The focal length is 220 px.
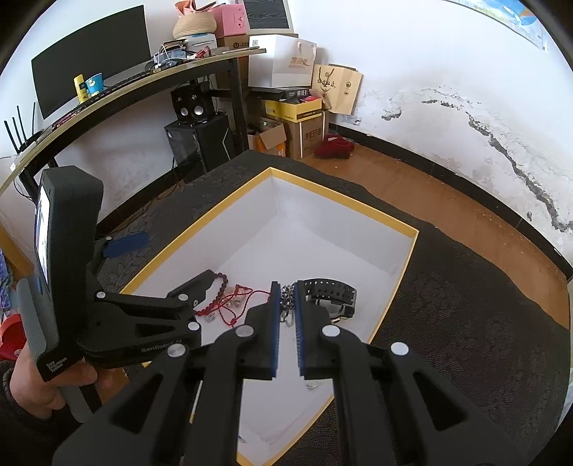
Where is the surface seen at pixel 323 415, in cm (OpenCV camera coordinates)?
(4.2, 21.5, 19.4)

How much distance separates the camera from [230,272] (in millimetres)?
333

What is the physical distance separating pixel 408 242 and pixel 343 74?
1338 millimetres

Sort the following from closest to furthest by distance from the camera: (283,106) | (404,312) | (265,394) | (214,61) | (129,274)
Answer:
1. (265,394)
2. (404,312)
3. (129,274)
4. (214,61)
5. (283,106)

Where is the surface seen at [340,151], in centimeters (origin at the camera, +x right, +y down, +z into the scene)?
(34.5, -55.5, 134.9)

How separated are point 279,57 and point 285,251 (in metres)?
1.134

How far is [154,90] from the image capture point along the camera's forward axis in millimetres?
509

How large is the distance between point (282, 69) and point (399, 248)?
1.212 m

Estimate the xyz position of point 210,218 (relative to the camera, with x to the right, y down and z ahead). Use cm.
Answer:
(-10.3, -2.2, 27.8)

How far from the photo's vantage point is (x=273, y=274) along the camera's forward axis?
328mm

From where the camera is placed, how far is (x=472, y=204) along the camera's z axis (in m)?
1.059

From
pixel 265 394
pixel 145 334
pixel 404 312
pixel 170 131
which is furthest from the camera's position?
pixel 170 131

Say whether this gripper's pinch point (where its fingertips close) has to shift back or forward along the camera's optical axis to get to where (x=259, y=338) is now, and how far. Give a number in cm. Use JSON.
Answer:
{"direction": "back", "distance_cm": 5.1}

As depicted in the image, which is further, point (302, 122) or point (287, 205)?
point (302, 122)

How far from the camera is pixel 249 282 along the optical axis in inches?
12.63

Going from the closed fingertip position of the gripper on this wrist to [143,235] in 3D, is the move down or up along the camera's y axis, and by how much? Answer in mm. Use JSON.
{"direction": "up", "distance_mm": 36}

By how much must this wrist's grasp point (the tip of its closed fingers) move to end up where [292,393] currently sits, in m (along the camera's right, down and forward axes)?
(0.005, 0.155, 0.086)

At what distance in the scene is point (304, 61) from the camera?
3.419ft

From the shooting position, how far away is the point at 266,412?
19.9 cm

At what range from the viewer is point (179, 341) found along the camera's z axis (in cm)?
11.0

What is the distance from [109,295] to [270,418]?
22.2 cm

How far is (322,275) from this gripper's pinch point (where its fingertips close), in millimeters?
202

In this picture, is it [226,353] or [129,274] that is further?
[129,274]

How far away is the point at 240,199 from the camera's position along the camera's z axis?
312 millimetres

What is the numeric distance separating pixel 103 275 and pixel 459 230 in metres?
1.467

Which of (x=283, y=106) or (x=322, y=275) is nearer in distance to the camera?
(x=322, y=275)

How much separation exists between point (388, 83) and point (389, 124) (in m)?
0.303
